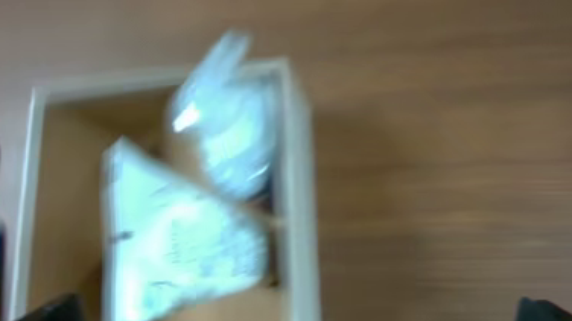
### Which of the spot at pixel column 364, row 314 or the spot at pixel column 200, row 119 is the shorter distance from the camera?
A. the spot at pixel column 364, row 314
B. the spot at pixel column 200, row 119
B

### Compute the norm of the vector from the spot at pixel column 568, row 75 to the spot at pixel column 543, row 204.
A. 11 centimetres
B. 7 centimetres
C. 16 centimetres
D. 24 centimetres
A

### What distance separates the spot at pixel column 483, row 221 from the camera?
A. 38 centimetres
B. 19 centimetres
A

### Say the depth of the spot at pixel column 568, row 75.
A. 83 centimetres
B. 39 centimetres
B

### quick check: the spot at pixel column 0, row 262 or the spot at pixel column 543, row 204 closer to cam?
A. the spot at pixel column 543, row 204
B. the spot at pixel column 0, row 262
A

### What depth does the camera see the spot at pixel column 38, row 224 at?
A. 15 centimetres
B. 23 centimetres
C. 36 centimetres
C

